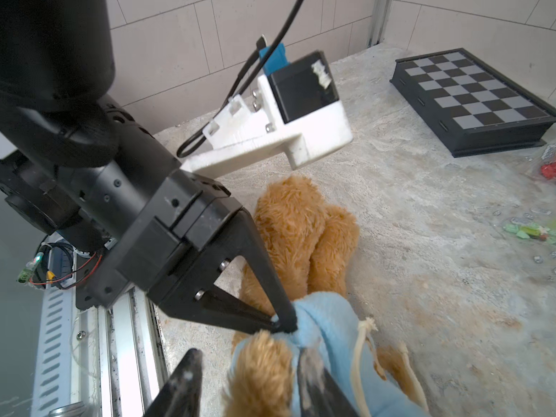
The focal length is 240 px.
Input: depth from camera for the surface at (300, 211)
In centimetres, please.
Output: roughly 19.5 centimetres
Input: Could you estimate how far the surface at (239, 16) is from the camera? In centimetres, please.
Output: roughly 54.5 centimetres
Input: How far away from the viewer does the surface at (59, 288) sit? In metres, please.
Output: roughly 0.268 metres
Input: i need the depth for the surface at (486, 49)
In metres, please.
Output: roughly 0.568 metres
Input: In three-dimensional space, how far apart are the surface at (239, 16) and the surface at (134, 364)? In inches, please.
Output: roughly 25.0 inches
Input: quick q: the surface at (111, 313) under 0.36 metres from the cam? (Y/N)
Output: Y
